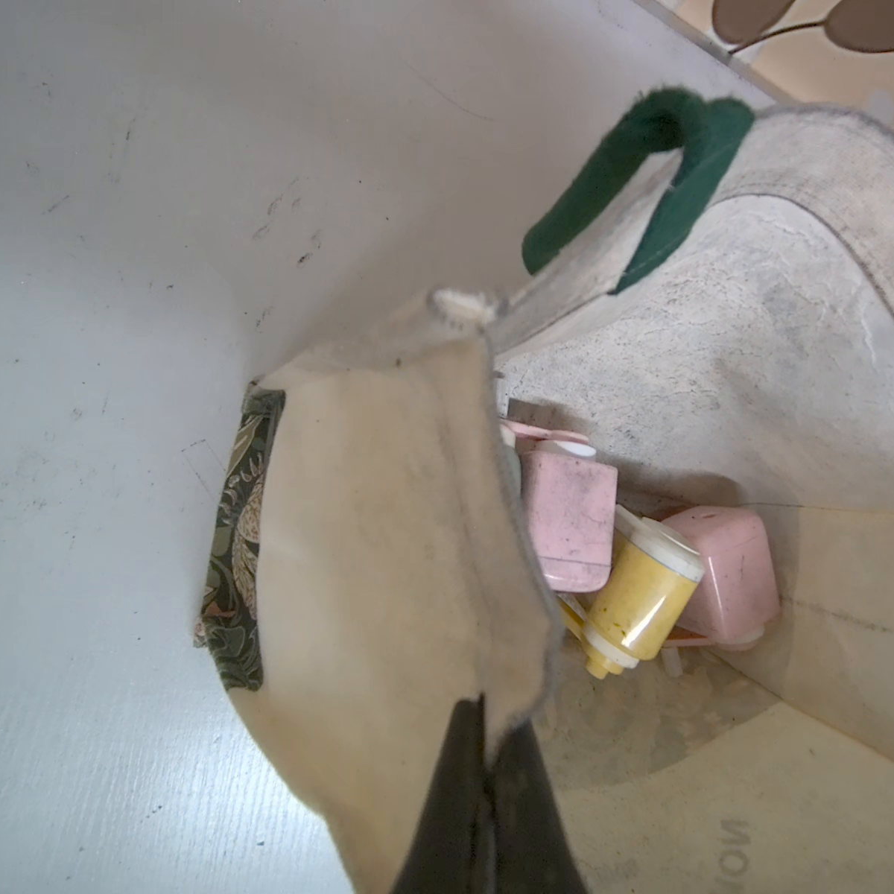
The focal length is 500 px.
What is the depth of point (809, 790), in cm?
25.3
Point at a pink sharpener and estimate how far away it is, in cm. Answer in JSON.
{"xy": [568, 526], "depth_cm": 24.4}
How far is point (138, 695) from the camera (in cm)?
24.2
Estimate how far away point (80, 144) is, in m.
0.244
